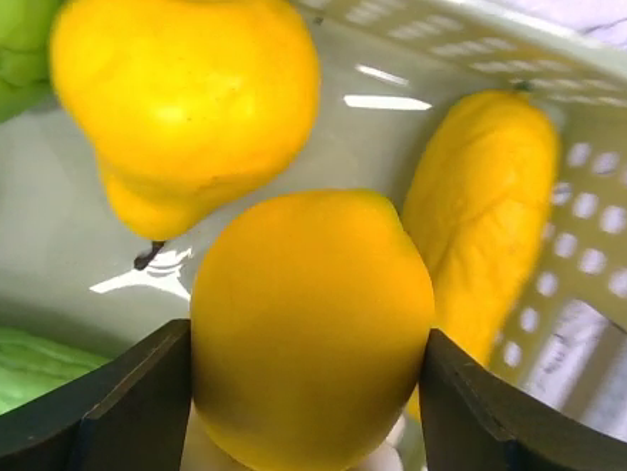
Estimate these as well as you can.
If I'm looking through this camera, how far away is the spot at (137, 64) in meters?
0.136 m

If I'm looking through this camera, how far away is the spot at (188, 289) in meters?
0.224 m

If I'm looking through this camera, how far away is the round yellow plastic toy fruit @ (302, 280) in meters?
0.122 m

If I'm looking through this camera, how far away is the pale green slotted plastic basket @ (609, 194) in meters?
0.176 m

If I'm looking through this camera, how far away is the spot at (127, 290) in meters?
0.222 m

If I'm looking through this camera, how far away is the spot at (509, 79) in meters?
0.185 m

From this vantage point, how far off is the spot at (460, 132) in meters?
0.179 m

